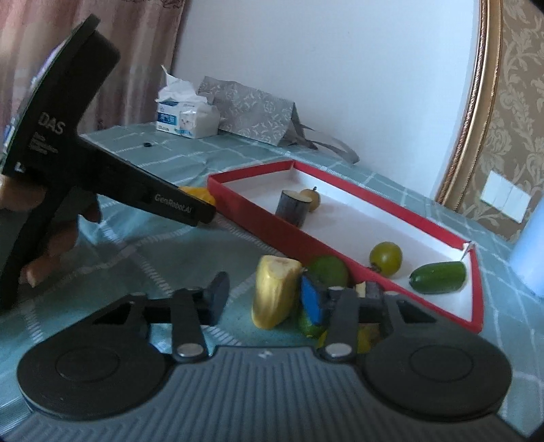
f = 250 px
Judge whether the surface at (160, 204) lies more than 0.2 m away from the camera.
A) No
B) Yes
A) No
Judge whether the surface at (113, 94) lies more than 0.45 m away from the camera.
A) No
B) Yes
B) Yes
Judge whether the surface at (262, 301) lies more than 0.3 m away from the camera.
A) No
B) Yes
A) No
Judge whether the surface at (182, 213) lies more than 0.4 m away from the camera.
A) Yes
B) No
B) No
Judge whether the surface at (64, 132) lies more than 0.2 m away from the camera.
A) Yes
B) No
B) No
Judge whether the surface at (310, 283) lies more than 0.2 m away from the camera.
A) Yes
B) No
B) No
